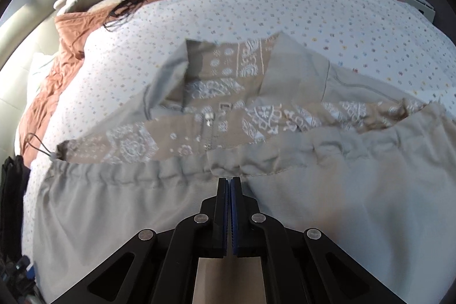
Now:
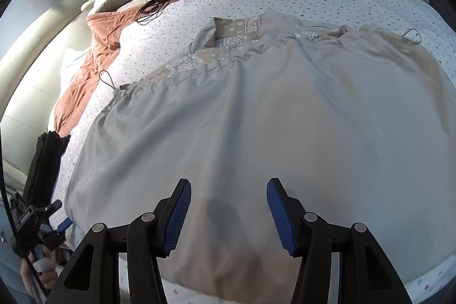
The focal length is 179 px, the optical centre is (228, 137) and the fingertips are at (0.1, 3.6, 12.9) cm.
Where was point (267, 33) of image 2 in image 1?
[279, 97]
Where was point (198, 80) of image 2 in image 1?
[147, 196]
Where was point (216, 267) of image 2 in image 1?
out of view
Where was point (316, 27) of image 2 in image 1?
[361, 90]
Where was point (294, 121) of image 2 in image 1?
out of view
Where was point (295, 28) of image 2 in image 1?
[328, 88]
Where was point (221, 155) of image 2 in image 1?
out of view
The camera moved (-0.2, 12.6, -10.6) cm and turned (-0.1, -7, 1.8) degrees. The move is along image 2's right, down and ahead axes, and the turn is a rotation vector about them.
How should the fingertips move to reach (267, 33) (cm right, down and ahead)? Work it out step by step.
Match in image 1: (279, 97)
Lens distortion: too large to triangulate
Estimated depth: about 25.4 cm
Right of the camera: about 6.6 cm
Down from the camera: about -17.3 cm
Offset = (right, down, depth) - fingertips = (6.6, -17.3, 25.4) - (0.1, 3.6, 12.9) = (6.5, -20.9, 12.5) cm
Would closing now pinch that exact spot? no
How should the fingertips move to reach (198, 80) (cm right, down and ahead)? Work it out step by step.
Match in image 1: (147, 196)
Lens distortion: significant, but it mostly cancels in the depth
Corrected for the turn = (147, 196) rotated by (0.1, 7, -1.8) degrees = (174, 195)
Shift in y = 195 - 80 = 115 px
Pixels from centre = 195 - 137 = 58 px
Depth = (focal length * move down - pixels from centre * move ahead) / shift = (179 * 12.6 - 58 * (-10.6)) / 115 = (2255.4 - (-614.8)) / 115 = 2870.2 / 115 = 25.0 cm
Right of the camera: about -4.4 cm
Down from the camera: about -8.3 cm
Offset = (right, down, depth) - fingertips = (-4.4, -8.3, 25.0) - (0.1, 3.6, 12.9) = (-4.5, -11.9, 12.1) cm
Would closing now pinch that exact spot? no
